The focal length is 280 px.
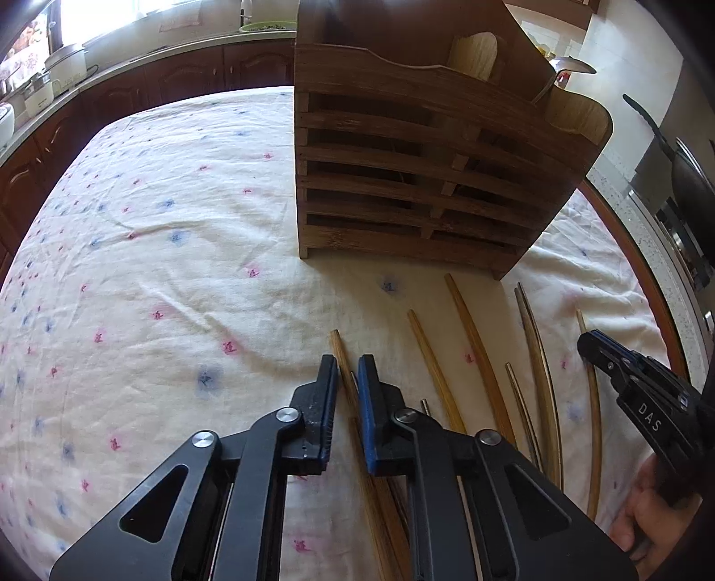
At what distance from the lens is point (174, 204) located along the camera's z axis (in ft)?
0.560

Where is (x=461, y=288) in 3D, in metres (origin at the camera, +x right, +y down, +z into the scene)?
(0.073, -0.003, 0.161)

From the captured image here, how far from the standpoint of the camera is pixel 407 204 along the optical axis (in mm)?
127

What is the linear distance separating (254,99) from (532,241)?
35.4 centimetres

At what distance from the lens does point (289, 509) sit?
0.289ft

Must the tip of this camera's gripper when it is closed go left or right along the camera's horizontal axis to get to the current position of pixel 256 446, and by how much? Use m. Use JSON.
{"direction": "left", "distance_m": 0.024}

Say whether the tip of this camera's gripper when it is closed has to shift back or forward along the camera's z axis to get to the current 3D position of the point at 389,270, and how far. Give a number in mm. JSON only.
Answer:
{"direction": "forward", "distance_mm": 30}

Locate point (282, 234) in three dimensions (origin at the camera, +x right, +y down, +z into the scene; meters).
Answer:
(-0.038, -0.036, 0.165)

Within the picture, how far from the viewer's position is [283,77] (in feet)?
2.723

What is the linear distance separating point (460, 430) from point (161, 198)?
25.1 centimetres

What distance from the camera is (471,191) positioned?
117 millimetres

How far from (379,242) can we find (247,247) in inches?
3.04

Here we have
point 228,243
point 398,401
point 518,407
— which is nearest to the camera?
point 398,401

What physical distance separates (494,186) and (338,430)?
133mm

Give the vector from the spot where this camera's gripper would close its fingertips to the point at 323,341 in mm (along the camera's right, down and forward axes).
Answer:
(-10, -12, 2)

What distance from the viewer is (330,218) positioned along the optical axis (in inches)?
5.40

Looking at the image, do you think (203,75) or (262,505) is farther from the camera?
(203,75)

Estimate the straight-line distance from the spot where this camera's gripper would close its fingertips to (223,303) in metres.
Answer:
0.070

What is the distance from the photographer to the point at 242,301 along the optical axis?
0.138m

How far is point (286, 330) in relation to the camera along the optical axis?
133mm

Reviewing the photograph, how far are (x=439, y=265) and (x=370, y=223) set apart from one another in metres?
0.057

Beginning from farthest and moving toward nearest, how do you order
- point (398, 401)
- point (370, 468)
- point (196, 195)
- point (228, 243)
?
point (196, 195) > point (228, 243) > point (398, 401) > point (370, 468)

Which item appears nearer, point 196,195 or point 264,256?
point 264,256

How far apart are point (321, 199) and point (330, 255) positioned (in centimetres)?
4.2

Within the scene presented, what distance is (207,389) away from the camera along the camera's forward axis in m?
0.111

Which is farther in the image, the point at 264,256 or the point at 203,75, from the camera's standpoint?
the point at 203,75

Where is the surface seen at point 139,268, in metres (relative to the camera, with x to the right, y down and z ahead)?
(-0.129, -0.016, 0.139)
